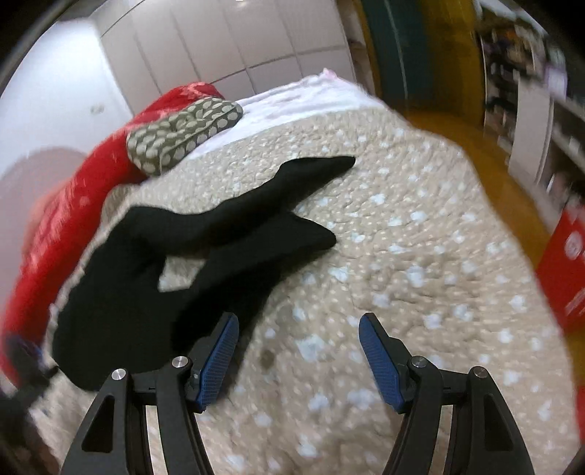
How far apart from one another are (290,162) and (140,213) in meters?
0.221

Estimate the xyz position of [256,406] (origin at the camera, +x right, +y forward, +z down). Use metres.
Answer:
(-0.025, 0.126, 0.098)

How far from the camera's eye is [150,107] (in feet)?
2.472

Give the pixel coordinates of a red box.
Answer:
(563, 271)

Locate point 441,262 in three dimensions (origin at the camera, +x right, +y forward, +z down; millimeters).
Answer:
(116, 150, 3)

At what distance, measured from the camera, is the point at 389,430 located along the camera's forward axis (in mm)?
94

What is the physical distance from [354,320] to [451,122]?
2364 millimetres

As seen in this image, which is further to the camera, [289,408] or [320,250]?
[320,250]

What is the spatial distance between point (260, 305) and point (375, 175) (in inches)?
7.59

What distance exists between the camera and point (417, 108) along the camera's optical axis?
1.790 m

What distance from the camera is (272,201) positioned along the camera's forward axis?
22.4cm

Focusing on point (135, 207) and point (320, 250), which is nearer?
point (320, 250)

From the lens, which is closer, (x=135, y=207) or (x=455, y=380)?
(x=455, y=380)

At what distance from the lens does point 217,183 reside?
346 mm

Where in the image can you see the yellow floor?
(476,147)

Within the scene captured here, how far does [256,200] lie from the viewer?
221 millimetres

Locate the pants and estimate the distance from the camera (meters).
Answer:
(176,263), 0.250 meters

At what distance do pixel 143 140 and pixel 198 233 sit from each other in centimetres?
55.7

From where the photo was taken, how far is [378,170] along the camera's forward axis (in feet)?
0.806

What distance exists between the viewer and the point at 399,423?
0.313 feet
